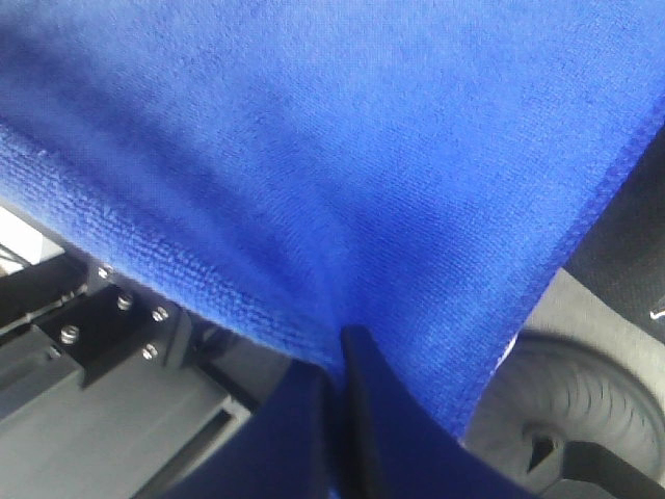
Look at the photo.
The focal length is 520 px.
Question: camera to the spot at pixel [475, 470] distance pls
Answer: 0.066 m

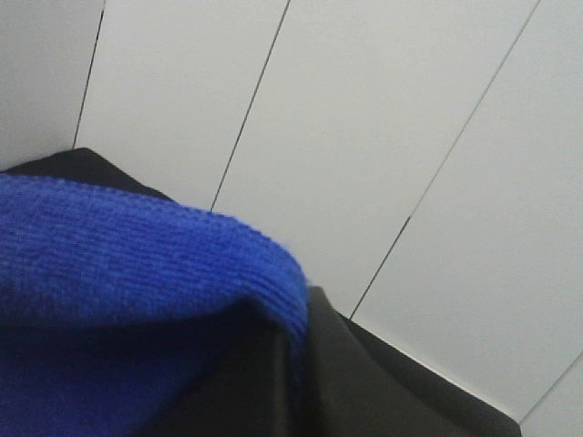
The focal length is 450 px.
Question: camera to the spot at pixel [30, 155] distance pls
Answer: 1.037 m

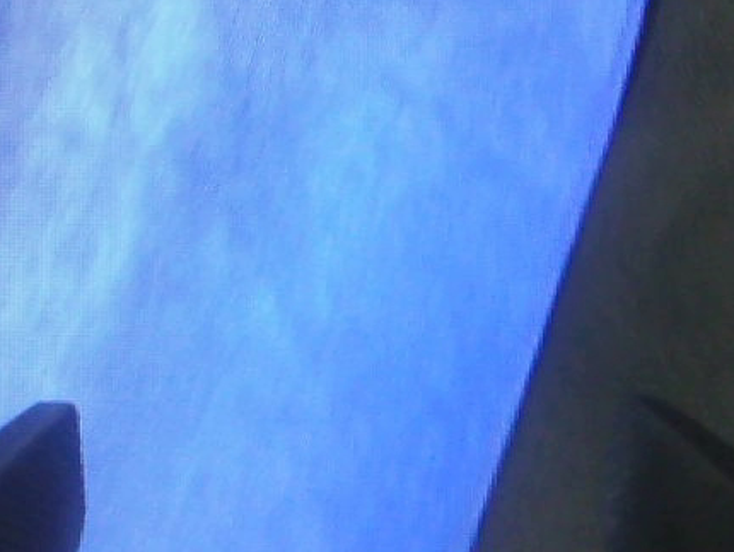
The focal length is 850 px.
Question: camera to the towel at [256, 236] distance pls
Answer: 0.298 m

